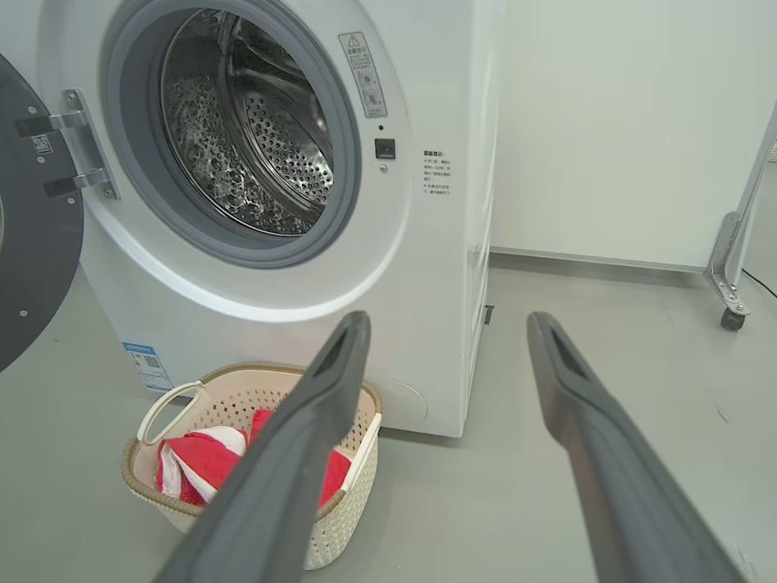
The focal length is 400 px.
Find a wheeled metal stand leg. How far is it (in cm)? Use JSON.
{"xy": [715, 273], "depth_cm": 97.7}
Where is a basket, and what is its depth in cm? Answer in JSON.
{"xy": [249, 387], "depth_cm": 59.9}
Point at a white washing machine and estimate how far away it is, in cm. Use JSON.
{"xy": [226, 142], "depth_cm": 77.9}
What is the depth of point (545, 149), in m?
0.923
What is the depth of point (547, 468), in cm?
60.5
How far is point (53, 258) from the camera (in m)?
0.463
